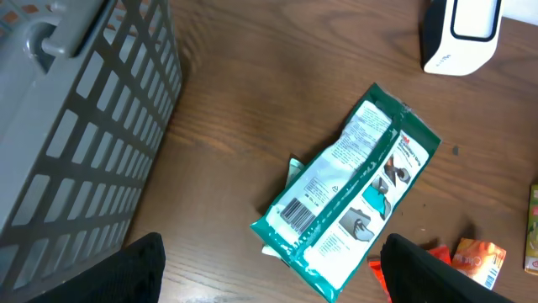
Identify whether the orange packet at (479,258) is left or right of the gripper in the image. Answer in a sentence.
From the hand's current position, the orange packet at (479,258) is to the right.

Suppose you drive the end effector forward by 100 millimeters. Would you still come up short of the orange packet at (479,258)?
yes

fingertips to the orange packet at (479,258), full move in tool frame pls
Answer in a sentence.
The TCP reaches the orange packet at (479,258) after a tool-frame translation of 270 millimeters to the right, 206 millimeters down and 183 millimeters forward.

